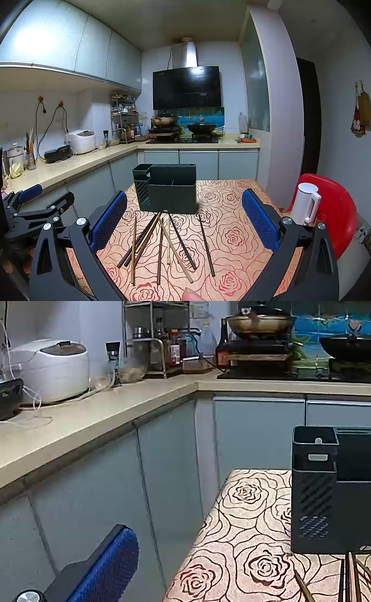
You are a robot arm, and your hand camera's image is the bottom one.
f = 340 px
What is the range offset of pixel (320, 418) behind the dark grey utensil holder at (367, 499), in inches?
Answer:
approximately 32.2 inches
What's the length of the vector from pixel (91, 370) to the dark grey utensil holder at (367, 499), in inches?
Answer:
approximately 46.6 inches
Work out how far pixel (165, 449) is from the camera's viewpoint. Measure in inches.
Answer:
approximately 46.3 inches
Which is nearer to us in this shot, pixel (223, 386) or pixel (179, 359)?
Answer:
pixel (223, 386)
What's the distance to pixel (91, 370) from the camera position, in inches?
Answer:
approximately 52.1 inches
